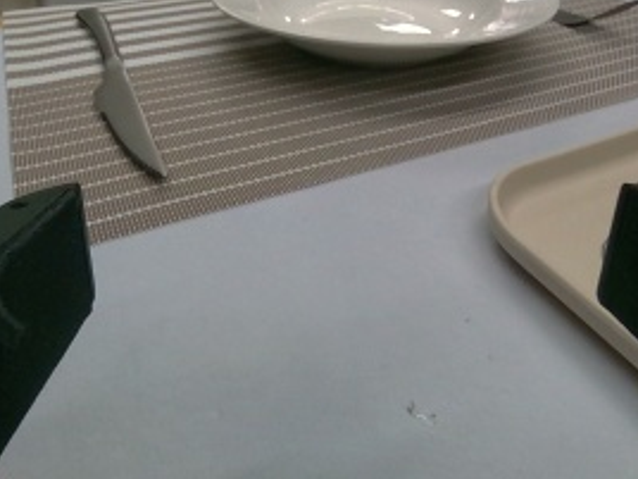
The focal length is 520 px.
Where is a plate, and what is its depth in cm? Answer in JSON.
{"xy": [372, 3], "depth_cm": 37.7}
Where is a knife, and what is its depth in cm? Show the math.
Location: (117, 103)
Edges: (97, 103), (132, 89)
Size in the image = √((132 − 97)² + (103 − 89)²) = 38 px
Real size ≈ 2.0 cm
Depth = focal length × real size / size in the image = 520 × 2.0 / 38 = 27.4 cm
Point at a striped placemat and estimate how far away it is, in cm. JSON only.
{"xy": [274, 120], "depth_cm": 25.9}
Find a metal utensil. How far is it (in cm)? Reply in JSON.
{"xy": [570, 20], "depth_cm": 37.3}
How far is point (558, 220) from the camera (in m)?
0.192
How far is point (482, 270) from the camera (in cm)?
17.7
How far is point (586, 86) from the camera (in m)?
0.288
